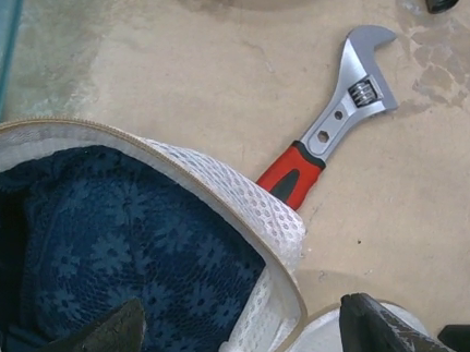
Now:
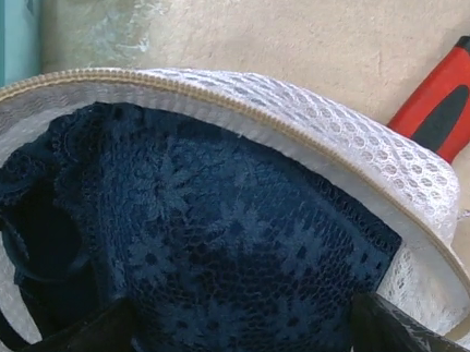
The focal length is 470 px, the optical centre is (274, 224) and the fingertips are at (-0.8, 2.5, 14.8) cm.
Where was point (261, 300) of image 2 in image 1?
[184, 283]
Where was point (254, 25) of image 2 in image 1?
[159, 118]
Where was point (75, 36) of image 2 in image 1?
[19, 108]
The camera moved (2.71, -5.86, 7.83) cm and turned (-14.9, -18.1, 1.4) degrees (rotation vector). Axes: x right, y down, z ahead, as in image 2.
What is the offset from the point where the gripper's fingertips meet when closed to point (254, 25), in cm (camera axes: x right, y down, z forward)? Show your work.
Match in image 1: (159, 118)
Lens distortion: small
Corrected for the turn = (159, 118) rotated by (14.9, 18.1, -1.4) degrees = (303, -16)
Shift in x = 303 - 254 = 49 px
Pixels from centre = 303 - 274 = 29 px
Depth = (focal length · move right - pixels from centre · move ahead) / shift = (470 · 2.71 - 29 · 7.83) / 49 = (1273.7 - 227.07) / 49 = 1046.63 / 49 = 21.4 cm
Right of the camera = (x - centre x) · depth / focal length = (254 - 274) · 21.4 / 470 = -0.9 cm
Down from the camera = (y - centre y) · depth / focal length = (25 - 224) · 21.4 / 470 = -9.1 cm
From the fingertips = (right, down, depth) - fingertips = (-0.9, -9.1, 21.4) - (-0.8, 2.5, 14.8) = (-0.1, -11.6, 6.6) cm
Between the fingers? no
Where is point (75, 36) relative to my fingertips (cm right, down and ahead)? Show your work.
Match in image 1: (19, 108)
Lens distortion: small
Corrected for the turn = (19, 108) rotated by (14.9, 18.1, -1.4) degrees = (170, -7)
Shift in x = 170 - 75 = 95 px
Pixels from centre = 170 - 274 = -104 px
Depth = (focal length · move right - pixels from centre · move ahead) / shift = (470 · 2.71 - (-104) · 7.83) / 95 = (1273.7 - (-814.32)) / 95 = 2088.02 / 95 = 22.0 cm
Right of the camera = (x - centre x) · depth / focal length = (75 - 274) · 22.0 / 470 = -9.3 cm
Down from the camera = (y - centre y) · depth / focal length = (36 - 224) · 22.0 / 470 = -8.8 cm
From the fingertips = (right, down, depth) - fingertips = (-9.3, -8.8, 22.0) - (-0.8, 2.5, 14.8) = (-8.5, -11.3, 7.2) cm
Between the fingers? no
